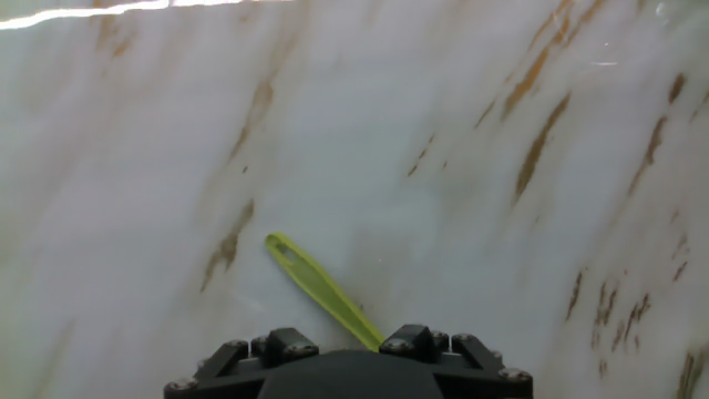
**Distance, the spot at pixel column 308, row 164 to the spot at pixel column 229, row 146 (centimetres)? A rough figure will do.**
Around 5 centimeters.

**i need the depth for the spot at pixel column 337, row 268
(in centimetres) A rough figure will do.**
I'd say 28 centimeters.

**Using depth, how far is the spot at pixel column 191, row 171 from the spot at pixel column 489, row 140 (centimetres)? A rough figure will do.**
Around 17 centimeters.

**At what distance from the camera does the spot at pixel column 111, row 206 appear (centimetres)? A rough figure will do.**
Looks like 28 centimeters.

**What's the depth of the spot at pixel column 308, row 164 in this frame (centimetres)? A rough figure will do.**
29 centimeters or so.

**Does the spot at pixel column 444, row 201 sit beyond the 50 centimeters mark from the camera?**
Nope.

